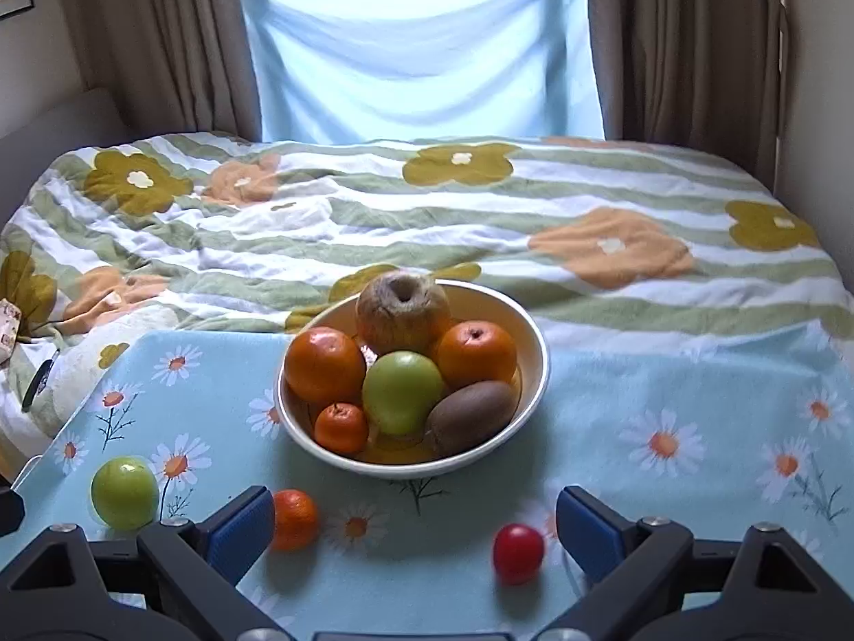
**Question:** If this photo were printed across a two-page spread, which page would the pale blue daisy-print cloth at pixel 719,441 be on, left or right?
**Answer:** right

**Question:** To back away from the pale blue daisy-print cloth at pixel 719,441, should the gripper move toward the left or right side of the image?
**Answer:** left

